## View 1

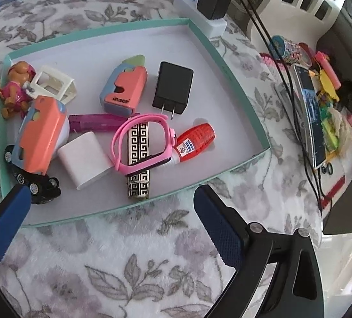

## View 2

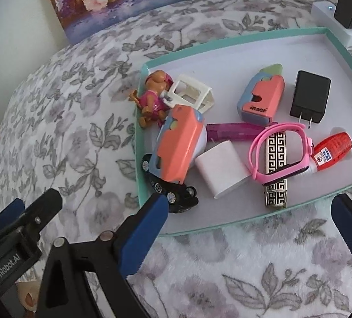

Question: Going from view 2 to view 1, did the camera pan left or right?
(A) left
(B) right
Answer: B

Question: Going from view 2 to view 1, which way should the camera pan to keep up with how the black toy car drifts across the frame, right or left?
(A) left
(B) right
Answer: A

